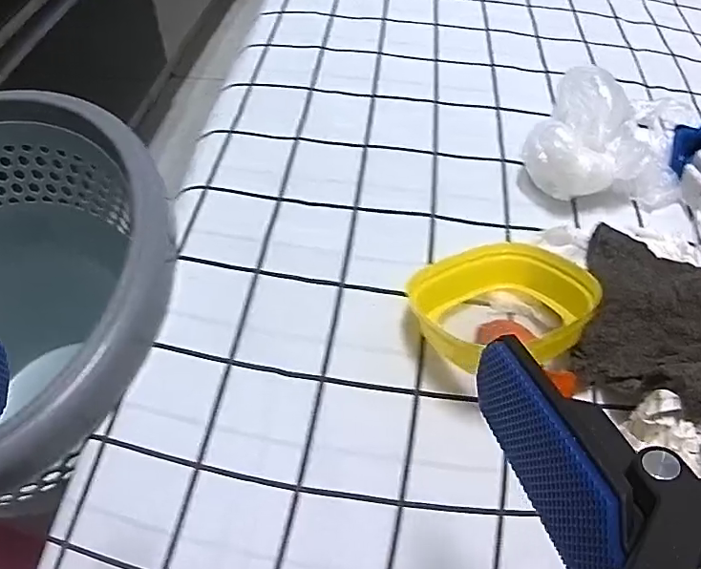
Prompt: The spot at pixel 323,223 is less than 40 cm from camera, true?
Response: yes

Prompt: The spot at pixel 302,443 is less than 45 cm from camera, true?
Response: yes

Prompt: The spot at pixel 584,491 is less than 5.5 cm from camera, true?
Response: no

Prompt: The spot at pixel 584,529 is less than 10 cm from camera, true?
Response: yes

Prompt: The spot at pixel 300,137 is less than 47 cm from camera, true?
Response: yes

